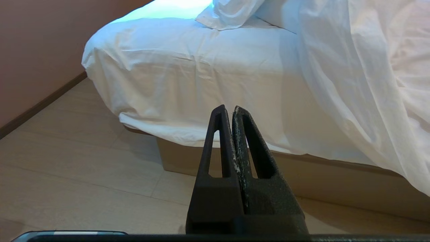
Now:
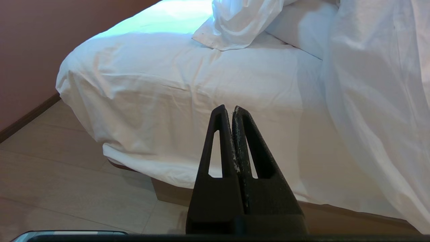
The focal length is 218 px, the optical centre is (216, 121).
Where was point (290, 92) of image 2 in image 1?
[273, 59]
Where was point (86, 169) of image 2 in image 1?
[99, 146]
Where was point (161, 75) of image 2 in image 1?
[170, 49]
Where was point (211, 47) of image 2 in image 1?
[211, 28]
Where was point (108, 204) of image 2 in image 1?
[120, 174]
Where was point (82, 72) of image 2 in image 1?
[105, 49]
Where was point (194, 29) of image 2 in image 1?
[196, 14]
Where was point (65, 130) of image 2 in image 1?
[77, 114]
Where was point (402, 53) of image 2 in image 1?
[340, 16]
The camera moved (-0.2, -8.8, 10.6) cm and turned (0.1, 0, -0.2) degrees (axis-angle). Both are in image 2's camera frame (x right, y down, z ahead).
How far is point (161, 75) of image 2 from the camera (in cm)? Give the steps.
Same point in image 1: (170, 49)
Lens distortion: small
Corrected for the turn = (170, 49) rotated by (-0.1, 0, 0.2) degrees = (170, 49)
Parallax in y = 49 − 75 = -26 px
Pixels from centre = 49 − 121 = -72 px
Depth = (focal length × move down − pixels from centre × move ahead) ÷ parallax = (218 × (-8.8) − (-72) × 10.6) ÷ (-26) = (-1918.4 − (-763.2)) ÷ (-26) = -1155.2 ÷ (-26) = 44.4 cm
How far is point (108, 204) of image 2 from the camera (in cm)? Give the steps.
Same point in image 1: (120, 174)
Lens distortion: small
Corrected for the turn = (120, 174) rotated by (-0.1, 0, 0.2) degrees = (120, 174)
Parallax in y = 174 − 204 = -30 px
Pixels from centre = 174 − 121 = 53 px
Depth = (focal length × move down − pixels from centre × move ahead) ÷ parallax = (218 × (-8.8) − 53 × 10.6) ÷ (-30) = (-1918.4 − 561.8) ÷ (-30) = -2480.2 ÷ (-30) = 82.7 cm
